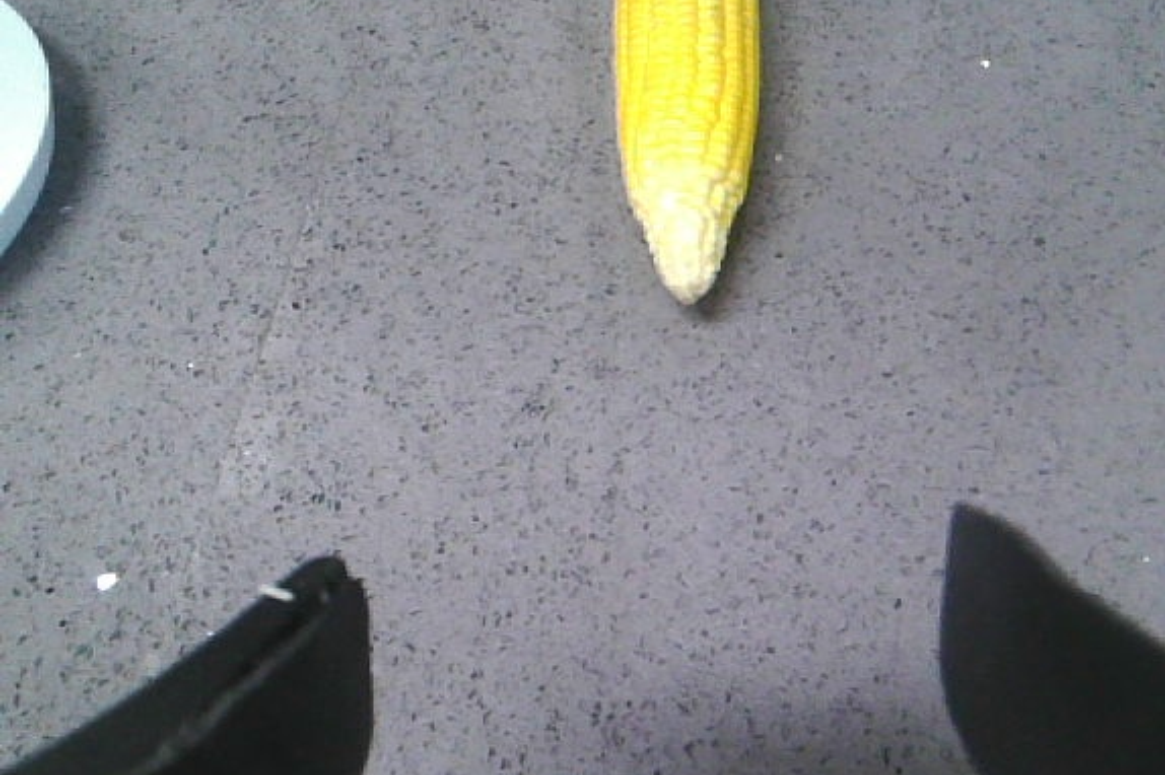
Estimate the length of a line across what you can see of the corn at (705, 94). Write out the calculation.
Actual size ≈ 4.4 cm
Edges: (618, 94), (758, 94)
Size in the image = 758 - 618 = 140 px
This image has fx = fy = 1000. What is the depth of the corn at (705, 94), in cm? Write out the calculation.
Depth = focal length · actual size / size in the image = 1000 · 4.4 / 140 = 31.4 cm
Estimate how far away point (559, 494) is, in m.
0.278
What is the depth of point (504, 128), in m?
0.349
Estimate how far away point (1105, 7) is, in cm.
37.9
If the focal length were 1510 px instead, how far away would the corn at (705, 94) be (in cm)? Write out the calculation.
Depth = focal length · actual size / size in the image = 1510 · 4.4 / 140 = 47.5 cm
